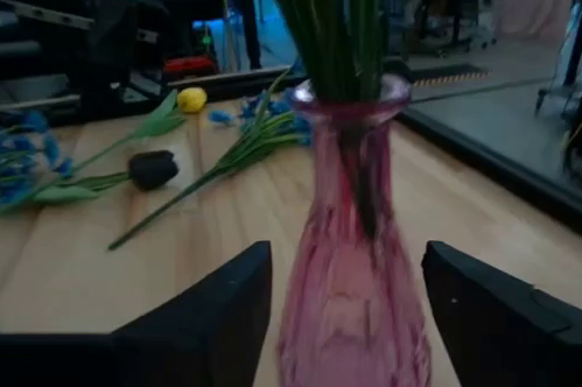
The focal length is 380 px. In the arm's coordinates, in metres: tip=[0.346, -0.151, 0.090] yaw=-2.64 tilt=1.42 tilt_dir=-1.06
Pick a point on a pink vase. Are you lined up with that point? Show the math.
Pink vase: at (355, 260)
Spot straight below the gripper: (354, 355)
Error right in the picture ~ 0.001 m
Error up in the picture ~ 0.011 m
Picture right, in the arm's axes = (cos(yaw), sin(yaw)) = (cos(-2.64), sin(-2.64)) = (-0.877, -0.481)
Picture up, in the arm's axes = (-sin(yaw), cos(yaw)) = (0.481, -0.877)
Move = error right * picture right + error up * picture up = 0.001 * (-0.877, -0.481) + 0.011 * (0.481, -0.877) = (0.004, -0.010) m
Goal = tip + move = (0.346, -0.151) + (0.004, -0.010) = (0.350, -0.161) m
Distance to move = sqrt(0.004**2 + (-0.010)**2) = 0.011 m
Lined up (within 0.02 m)? 0.011 < 0.02, so yes
